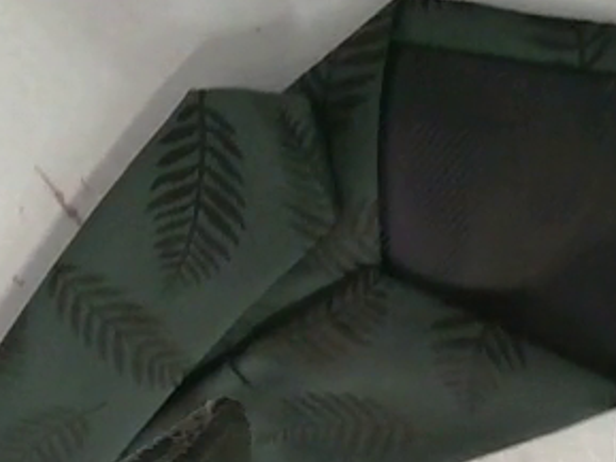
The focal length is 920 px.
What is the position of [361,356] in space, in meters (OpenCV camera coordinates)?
(0.011, 0.024, 0.177)

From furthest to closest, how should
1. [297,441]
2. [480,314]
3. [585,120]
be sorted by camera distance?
[297,441], [480,314], [585,120]

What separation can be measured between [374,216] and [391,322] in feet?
0.069

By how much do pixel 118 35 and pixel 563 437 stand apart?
4.48 inches

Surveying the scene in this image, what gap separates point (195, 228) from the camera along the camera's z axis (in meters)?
0.175

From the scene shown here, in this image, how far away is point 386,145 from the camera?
16.3cm

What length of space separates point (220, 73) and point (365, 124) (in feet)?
0.092

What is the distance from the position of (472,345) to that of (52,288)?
0.085m

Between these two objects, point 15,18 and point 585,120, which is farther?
point 15,18

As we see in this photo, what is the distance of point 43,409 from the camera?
210 mm

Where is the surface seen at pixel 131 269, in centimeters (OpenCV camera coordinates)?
(-3.3, 0.8, 18.3)

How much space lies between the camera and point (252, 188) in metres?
0.168

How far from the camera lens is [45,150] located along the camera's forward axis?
0.615ft

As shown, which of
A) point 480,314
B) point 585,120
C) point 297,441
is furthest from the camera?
point 297,441

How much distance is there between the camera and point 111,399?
0.200 meters

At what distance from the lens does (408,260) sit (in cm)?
17.0

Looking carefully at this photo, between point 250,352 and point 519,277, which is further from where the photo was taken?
point 250,352

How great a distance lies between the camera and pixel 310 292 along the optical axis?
7.06 inches

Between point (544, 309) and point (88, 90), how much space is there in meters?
0.093

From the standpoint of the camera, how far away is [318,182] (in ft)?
0.540

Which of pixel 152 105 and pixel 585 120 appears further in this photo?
pixel 152 105

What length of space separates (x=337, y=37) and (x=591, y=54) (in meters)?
0.043

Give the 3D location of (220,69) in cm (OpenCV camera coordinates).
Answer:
(-1.5, -2.8, 16.9)
